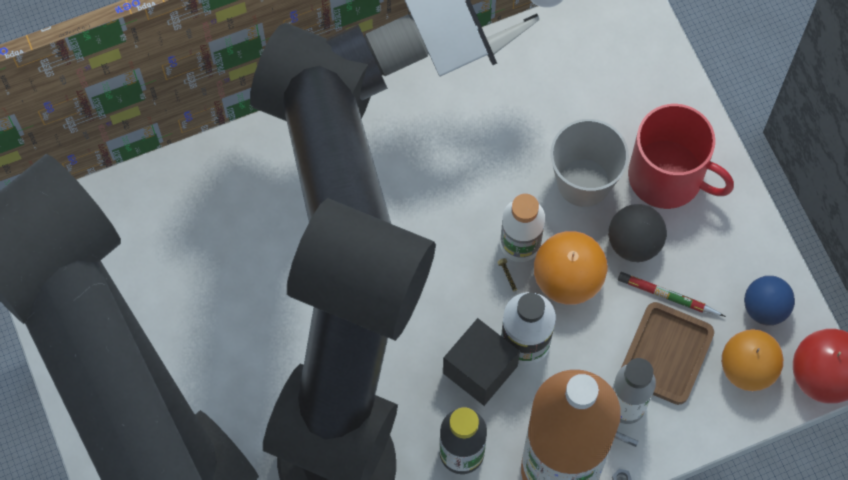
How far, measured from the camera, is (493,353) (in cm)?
204.1

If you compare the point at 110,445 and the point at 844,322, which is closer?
the point at 110,445

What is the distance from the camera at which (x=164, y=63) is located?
2200 millimetres

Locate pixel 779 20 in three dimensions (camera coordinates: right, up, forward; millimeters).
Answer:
(602, 371, 3138)

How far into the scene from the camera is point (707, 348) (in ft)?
6.87

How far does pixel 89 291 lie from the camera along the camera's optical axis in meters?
1.50

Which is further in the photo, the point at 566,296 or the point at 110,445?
the point at 566,296

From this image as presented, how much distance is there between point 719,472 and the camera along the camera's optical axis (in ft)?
9.38

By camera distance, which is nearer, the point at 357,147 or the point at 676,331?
the point at 357,147

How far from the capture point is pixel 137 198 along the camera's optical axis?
2173 mm

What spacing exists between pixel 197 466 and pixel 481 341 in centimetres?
36.3

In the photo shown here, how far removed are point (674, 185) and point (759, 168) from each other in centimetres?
97.8

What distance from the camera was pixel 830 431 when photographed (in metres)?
2.88

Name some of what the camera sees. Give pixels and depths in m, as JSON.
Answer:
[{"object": "ball", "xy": [637, 233], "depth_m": 2.087}, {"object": "bottle", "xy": [634, 389], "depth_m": 1.974}]

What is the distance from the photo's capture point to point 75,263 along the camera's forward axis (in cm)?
149.4

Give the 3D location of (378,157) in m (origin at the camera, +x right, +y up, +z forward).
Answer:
(-0.054, 0.097, 2.191)

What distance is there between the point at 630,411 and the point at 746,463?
89.4 cm

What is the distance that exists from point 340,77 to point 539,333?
0.35 meters
